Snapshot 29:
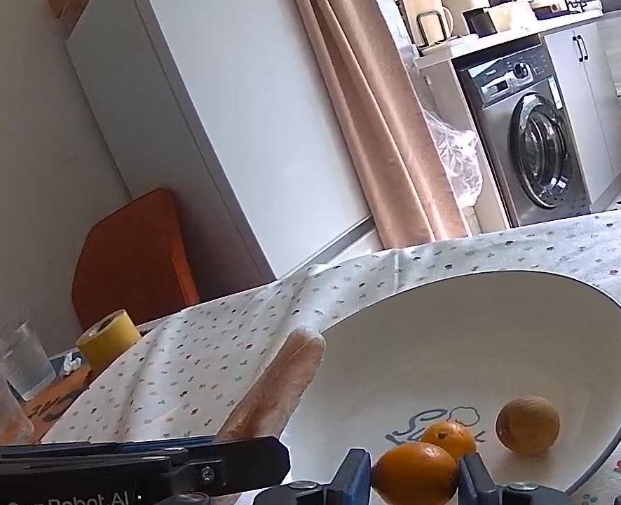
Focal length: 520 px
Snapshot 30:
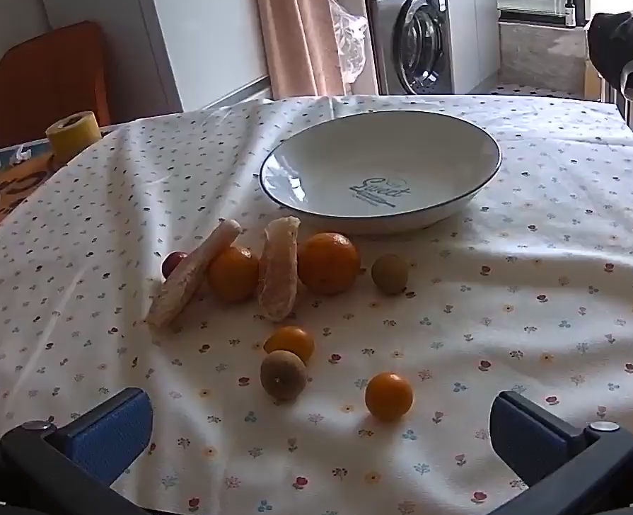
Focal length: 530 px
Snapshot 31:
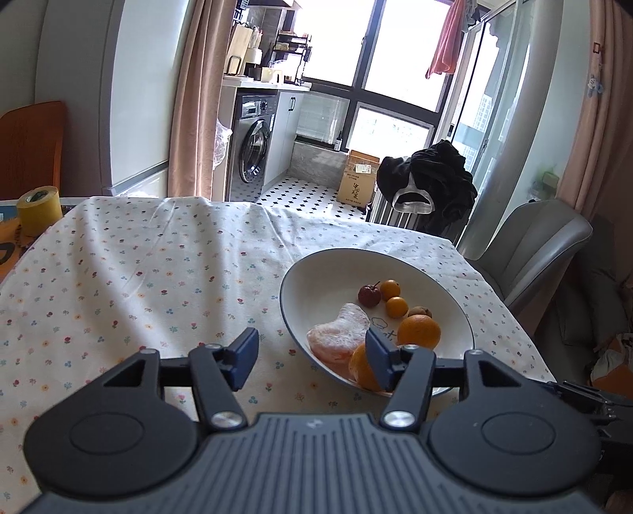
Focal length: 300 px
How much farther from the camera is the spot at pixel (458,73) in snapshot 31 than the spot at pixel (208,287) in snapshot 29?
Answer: 0.423 metres.
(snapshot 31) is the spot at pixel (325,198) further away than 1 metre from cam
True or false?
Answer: True.
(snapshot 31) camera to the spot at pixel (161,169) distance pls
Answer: 1.001 metres.
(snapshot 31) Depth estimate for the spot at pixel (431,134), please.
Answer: 2.397 metres.
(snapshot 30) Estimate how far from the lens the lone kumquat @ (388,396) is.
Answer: 0.262 metres.
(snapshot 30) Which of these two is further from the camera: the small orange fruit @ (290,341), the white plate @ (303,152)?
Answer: The white plate.
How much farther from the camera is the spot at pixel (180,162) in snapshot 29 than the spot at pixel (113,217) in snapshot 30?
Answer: 0.650 metres.
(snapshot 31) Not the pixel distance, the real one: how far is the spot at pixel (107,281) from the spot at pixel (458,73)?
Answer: 2.506 metres.
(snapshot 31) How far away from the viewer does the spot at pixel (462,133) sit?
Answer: 1.800 metres.
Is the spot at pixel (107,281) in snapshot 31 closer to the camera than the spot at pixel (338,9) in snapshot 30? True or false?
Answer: True.
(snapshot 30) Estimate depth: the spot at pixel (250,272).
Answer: 0.358 metres.
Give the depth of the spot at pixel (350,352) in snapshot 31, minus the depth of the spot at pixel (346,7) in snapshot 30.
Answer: -1.456 metres.
